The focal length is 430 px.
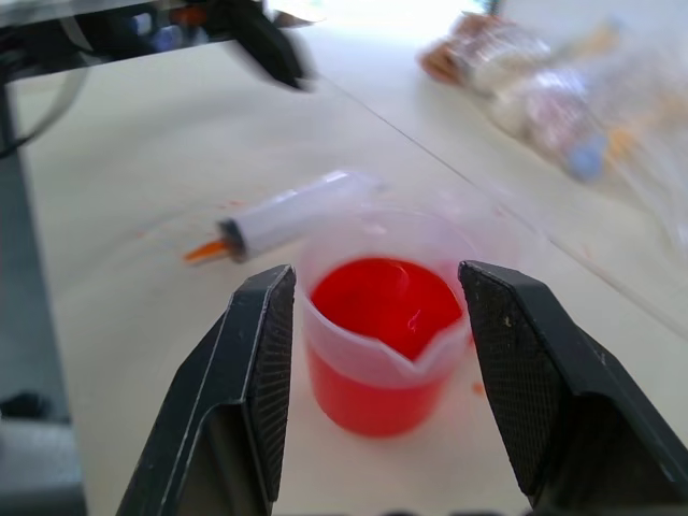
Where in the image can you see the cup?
(376,356)

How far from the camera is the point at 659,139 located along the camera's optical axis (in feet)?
1.306

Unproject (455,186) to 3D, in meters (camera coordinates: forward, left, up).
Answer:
(0.422, -0.117, 0.073)

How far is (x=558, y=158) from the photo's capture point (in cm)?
44.0

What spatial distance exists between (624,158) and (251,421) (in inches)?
18.51

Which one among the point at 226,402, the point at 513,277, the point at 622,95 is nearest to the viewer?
the point at 226,402

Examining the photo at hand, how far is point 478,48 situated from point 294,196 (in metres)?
0.340

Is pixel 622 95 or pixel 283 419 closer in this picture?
pixel 283 419

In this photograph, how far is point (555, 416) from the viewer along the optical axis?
6.1 centimetres

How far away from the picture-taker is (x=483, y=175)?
0.435 metres

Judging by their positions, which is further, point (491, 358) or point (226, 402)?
point (491, 358)

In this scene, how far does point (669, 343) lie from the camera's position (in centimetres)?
28.7

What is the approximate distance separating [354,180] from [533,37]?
31.4 centimetres

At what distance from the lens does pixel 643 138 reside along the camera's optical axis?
1.332ft

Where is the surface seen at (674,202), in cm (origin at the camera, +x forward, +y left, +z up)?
(36.8, -29.6, 5.0)

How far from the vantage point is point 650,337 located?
29.1 centimetres

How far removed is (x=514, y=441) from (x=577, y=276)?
305 mm

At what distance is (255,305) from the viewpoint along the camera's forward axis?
7.4cm
